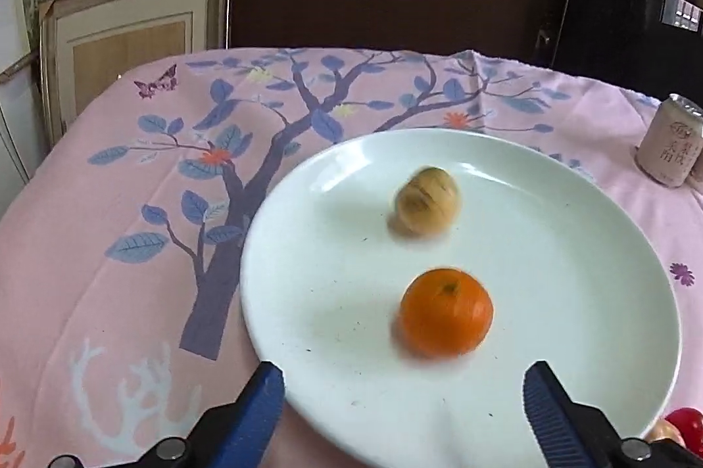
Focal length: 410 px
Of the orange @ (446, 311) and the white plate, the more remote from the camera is the white plate.
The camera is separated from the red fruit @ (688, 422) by 0.168 metres.
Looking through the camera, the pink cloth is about 0.182 metres away.
